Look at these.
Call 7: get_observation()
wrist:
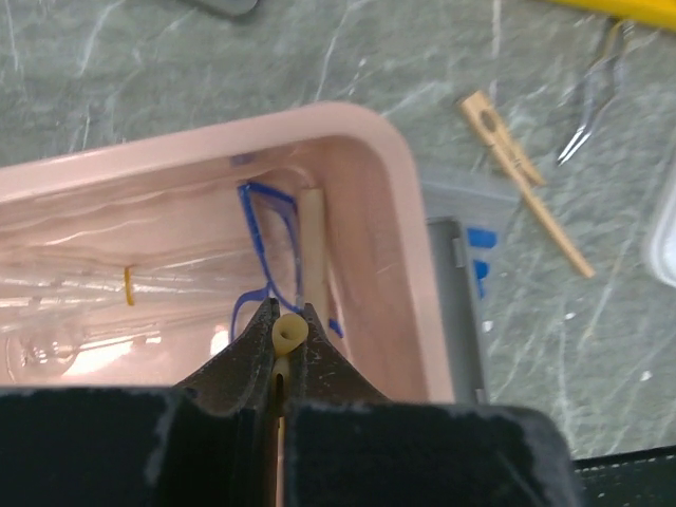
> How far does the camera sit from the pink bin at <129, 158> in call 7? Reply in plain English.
The pink bin at <129, 158> in call 7 has a depth from the camera of 5.8 inches.
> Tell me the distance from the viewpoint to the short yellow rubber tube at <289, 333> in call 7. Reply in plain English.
The distance from the camera to the short yellow rubber tube at <289, 333> in call 7 is 4.4 inches.
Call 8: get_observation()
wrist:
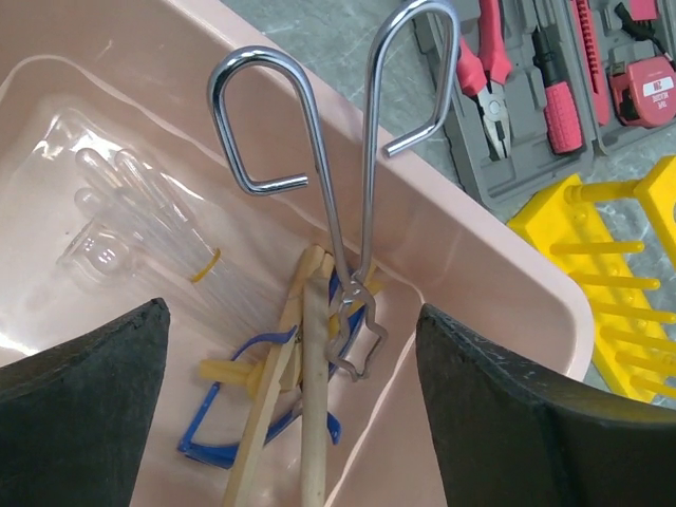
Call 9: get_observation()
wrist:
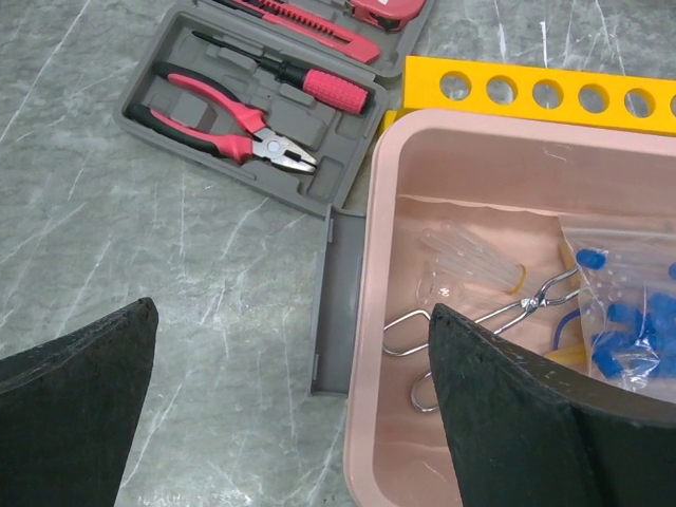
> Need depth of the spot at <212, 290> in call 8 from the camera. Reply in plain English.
The spot at <212, 290> in call 8 sits 10.8 inches from the camera.
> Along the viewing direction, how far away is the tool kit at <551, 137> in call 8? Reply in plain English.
The tool kit at <551, 137> in call 8 is at a depth of 14.8 inches.
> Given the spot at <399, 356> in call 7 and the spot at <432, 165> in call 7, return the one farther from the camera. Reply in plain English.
Of the spot at <399, 356> in call 7 and the spot at <432, 165> in call 7, the one with the larger depth is the spot at <432, 165> in call 7.
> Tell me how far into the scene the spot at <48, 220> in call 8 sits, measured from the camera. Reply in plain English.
The photo places the spot at <48, 220> in call 8 at a depth of 9.3 inches.
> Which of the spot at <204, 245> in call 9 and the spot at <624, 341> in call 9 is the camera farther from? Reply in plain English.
As for the spot at <204, 245> in call 9 and the spot at <624, 341> in call 9, the farther away is the spot at <204, 245> in call 9.
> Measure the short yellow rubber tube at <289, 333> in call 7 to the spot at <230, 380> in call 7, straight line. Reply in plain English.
Taking depth into account, the short yellow rubber tube at <289, 333> in call 7 and the spot at <230, 380> in call 7 are 1.2 inches apart.
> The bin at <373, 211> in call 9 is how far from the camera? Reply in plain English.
Along the camera's viewing axis, the bin at <373, 211> in call 9 is 9.3 inches out.
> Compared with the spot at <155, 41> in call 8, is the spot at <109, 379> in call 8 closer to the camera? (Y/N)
Y
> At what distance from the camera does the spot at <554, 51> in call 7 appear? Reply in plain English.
Seen from the camera, the spot at <554, 51> in call 7 lies at a depth of 13.7 inches.
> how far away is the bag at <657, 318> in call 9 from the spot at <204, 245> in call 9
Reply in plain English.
The distance from the spot at <204, 245> in call 9 to the bag at <657, 318> in call 9 is 12.9 inches.
